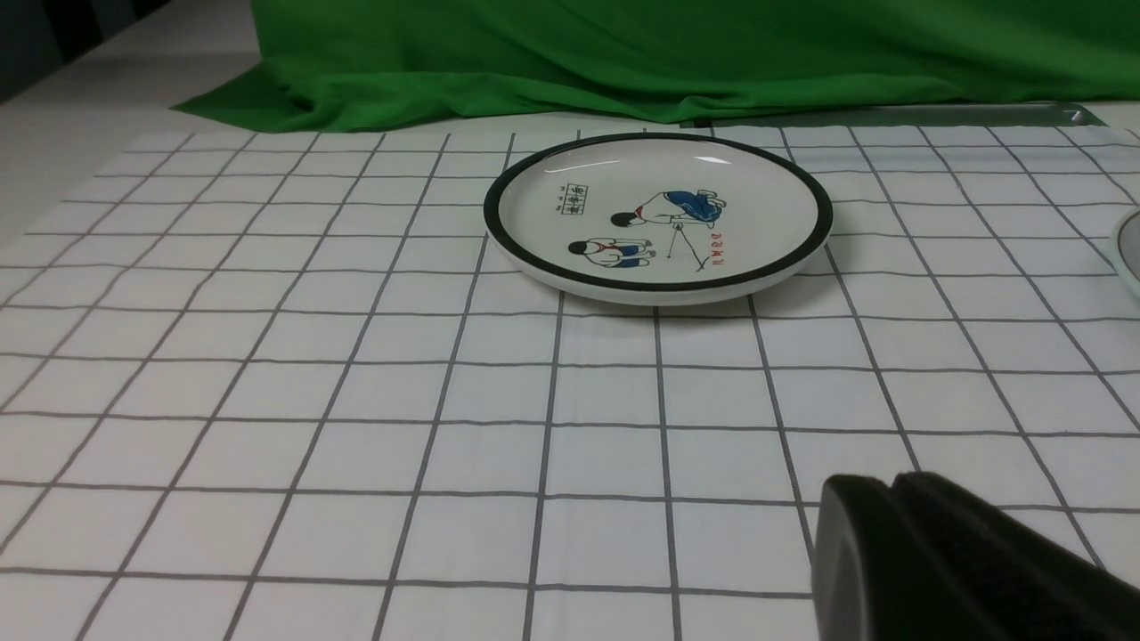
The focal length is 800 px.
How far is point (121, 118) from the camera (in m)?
0.630
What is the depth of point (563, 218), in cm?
46.4
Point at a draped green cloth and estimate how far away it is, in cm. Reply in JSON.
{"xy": [374, 63], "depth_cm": 61.6}
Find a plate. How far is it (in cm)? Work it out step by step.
Location: (643, 219)
Opposite edges: (484, 219), (832, 219)
Span in the image = 832 - 484 = 348 px
Actual span ≈ 18.4 cm
Depth = focal length × actual span / span in the image = 800 × 18.4 / 348 = 42.3 cm
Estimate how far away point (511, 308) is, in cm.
40.2
